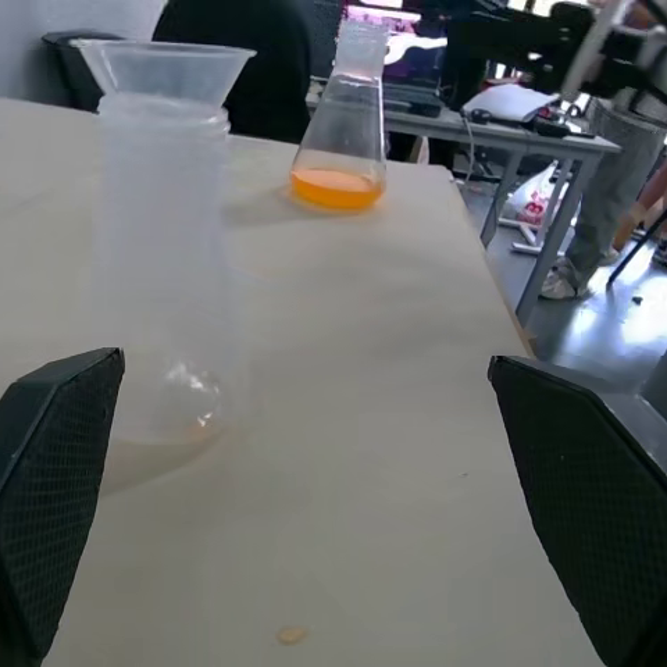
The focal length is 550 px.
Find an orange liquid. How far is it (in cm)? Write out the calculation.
Pixel: (330, 188)
Edge pixels: (292, 183), (380, 196)
Size in pixels = √((380 − 292)² + (196 − 183)²) = 89 px
True size ≈ 8.1 cm
Distance = focal length × true size / size in pixels = 550 × 8.1 / 89 = 50.1 cm
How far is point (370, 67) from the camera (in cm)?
44.2
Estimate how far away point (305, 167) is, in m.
0.495
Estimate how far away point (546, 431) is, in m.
0.081
